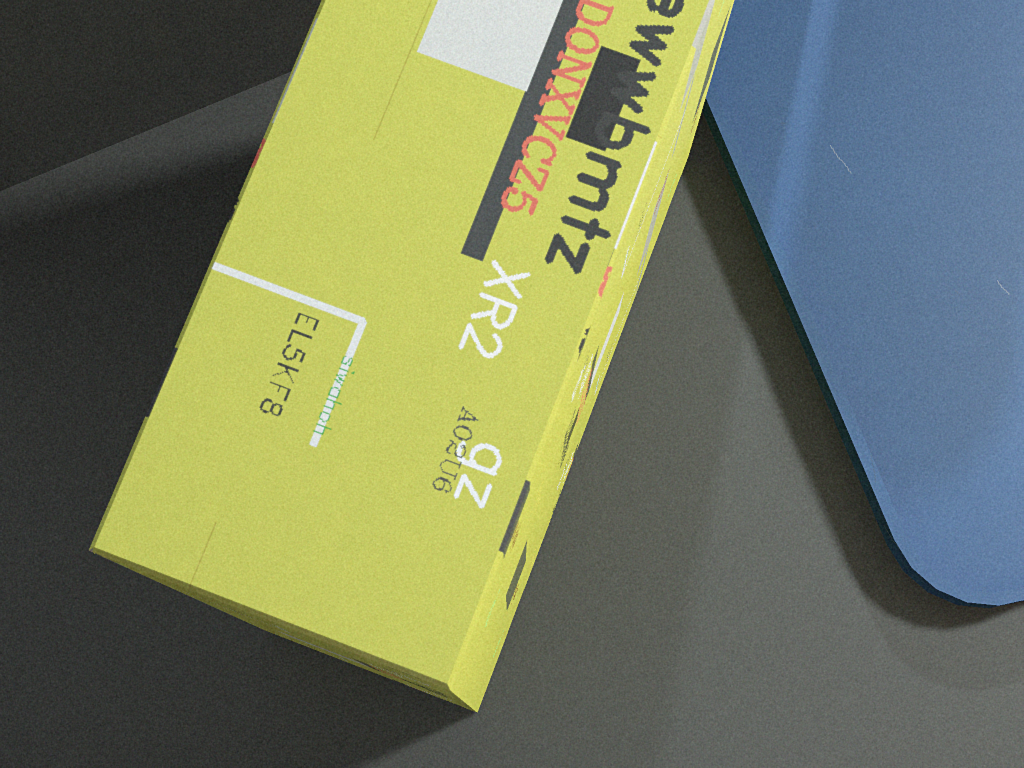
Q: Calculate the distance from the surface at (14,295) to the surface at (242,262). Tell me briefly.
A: They're about 23.8 centimeters apart.
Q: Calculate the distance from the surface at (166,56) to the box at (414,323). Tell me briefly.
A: They're about 21.5 centimeters apart.
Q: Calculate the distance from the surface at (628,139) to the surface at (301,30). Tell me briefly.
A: They're about 22.3 centimeters apart.
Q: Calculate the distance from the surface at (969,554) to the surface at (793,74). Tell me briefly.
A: They're about 14.1 centimeters apart.
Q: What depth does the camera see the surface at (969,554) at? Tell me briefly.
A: Around 50.5 centimeters.
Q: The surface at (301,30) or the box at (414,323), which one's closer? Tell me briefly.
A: The box at (414,323) is closer.
